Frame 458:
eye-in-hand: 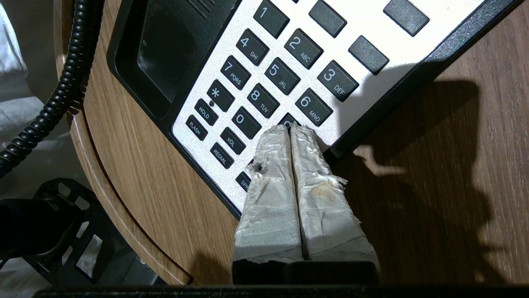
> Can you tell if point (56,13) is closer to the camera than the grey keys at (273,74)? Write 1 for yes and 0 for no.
0
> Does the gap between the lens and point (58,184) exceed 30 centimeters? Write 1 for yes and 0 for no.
1
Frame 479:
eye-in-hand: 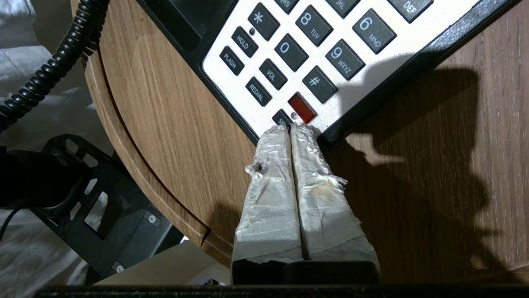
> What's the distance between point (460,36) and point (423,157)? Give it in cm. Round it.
roughly 7 centimeters
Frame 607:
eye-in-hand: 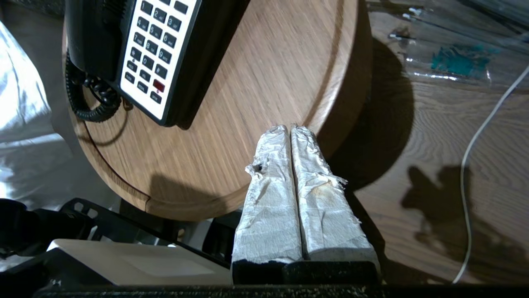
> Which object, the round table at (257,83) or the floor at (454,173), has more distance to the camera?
the floor
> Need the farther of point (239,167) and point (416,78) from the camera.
point (416,78)
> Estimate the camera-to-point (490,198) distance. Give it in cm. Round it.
roughly 64 centimeters
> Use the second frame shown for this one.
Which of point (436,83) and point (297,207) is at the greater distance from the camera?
point (436,83)
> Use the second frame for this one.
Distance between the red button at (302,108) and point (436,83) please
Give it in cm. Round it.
roughly 7 centimeters
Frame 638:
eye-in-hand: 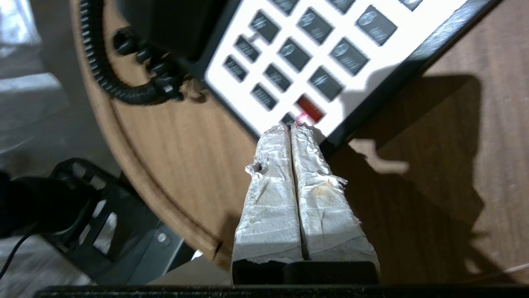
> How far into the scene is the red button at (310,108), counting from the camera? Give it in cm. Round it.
roughly 13 centimeters
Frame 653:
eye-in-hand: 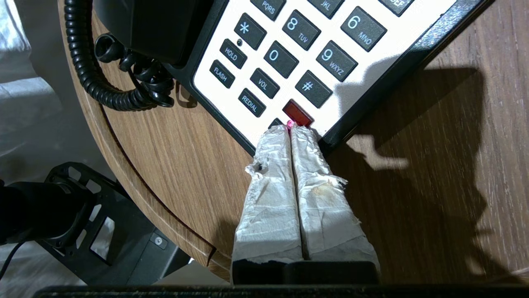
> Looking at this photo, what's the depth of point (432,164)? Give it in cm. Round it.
roughly 14 centimeters
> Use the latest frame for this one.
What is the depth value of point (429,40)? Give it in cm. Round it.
roughly 9 centimeters
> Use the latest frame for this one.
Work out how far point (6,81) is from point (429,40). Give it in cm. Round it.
roughly 50 centimeters
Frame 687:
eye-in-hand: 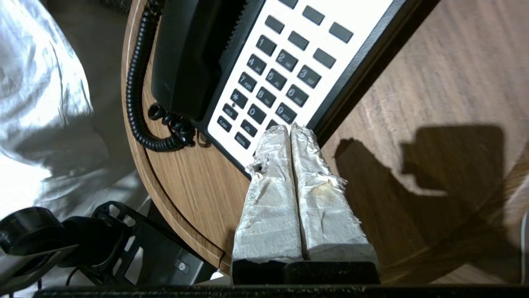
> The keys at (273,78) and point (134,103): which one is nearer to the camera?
the keys at (273,78)
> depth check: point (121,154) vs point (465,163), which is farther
point (121,154)
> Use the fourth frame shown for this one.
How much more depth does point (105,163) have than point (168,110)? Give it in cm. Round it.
roughly 33 centimeters
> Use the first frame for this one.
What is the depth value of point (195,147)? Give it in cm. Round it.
roughly 16 centimeters
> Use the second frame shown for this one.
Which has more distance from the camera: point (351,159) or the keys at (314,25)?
point (351,159)
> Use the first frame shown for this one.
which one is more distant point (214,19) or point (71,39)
point (71,39)
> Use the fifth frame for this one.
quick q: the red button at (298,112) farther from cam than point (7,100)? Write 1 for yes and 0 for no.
0
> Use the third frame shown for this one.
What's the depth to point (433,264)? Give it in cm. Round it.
roughly 72 centimeters
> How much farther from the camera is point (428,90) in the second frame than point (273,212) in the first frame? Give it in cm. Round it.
5 centimeters
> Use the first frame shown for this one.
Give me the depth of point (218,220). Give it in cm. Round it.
roughly 20 centimeters
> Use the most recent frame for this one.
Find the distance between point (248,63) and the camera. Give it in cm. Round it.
roughly 20 centimeters
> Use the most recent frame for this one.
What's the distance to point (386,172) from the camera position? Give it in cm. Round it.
roughly 20 centimeters
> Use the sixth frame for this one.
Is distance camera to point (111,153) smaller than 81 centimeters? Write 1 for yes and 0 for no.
1
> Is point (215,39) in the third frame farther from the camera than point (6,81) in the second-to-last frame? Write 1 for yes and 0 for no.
0
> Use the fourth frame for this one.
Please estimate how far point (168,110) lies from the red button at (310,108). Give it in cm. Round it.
roughly 13 centimeters
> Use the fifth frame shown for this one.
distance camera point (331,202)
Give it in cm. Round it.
roughly 9 centimeters
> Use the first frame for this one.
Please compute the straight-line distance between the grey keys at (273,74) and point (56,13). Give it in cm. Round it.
roughly 23 centimeters
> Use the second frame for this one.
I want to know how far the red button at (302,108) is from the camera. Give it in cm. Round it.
roughly 13 centimeters
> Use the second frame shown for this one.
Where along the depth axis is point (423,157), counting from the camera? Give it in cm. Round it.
roughly 14 centimeters
